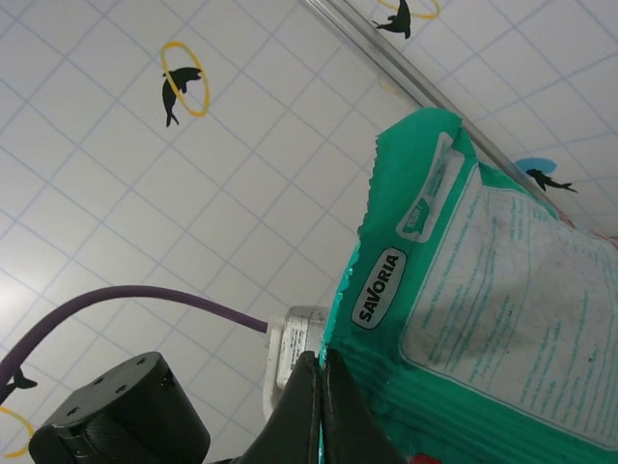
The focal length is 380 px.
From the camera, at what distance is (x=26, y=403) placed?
53.2cm

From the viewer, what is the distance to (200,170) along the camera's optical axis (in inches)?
22.31

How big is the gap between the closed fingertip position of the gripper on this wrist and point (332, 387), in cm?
2.4

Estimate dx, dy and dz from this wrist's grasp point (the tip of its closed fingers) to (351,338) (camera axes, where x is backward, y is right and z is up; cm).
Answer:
(-1.5, 0.9, 0.4)

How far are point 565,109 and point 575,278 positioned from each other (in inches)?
17.07

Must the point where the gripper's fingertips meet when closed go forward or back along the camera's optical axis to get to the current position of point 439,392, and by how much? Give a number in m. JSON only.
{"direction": "forward", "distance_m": 0.021}

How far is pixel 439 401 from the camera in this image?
115 mm

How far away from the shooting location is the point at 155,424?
0.18 metres

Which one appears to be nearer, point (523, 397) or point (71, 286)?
point (523, 397)

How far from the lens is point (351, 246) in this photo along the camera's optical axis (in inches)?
24.32

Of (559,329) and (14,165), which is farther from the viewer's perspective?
(14,165)

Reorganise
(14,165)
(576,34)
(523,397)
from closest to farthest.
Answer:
(523,397) < (576,34) < (14,165)

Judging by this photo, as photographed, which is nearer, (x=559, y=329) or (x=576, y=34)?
(x=559, y=329)

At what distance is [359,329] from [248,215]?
1.599 ft

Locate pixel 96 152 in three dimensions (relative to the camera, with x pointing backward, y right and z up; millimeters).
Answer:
(-537, -310, 115)

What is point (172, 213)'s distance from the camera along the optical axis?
561mm

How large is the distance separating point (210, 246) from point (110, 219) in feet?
0.48

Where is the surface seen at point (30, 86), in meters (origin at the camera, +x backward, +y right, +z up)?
(-0.516, -0.390, 0.202)

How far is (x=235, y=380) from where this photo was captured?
0.59 m

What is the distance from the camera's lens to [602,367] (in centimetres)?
13.4

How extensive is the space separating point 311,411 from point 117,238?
560 mm

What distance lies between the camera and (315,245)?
60.6 centimetres

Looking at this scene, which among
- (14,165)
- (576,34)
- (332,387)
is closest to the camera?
(332,387)

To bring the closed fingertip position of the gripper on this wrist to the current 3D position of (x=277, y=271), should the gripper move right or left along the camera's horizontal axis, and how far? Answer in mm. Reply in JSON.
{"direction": "left", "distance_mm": 57}

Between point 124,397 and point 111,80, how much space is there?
1.660ft

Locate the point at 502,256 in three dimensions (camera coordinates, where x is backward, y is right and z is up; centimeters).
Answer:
(-13.9, 7.0, -0.9)

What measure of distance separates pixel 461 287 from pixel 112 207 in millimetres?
540
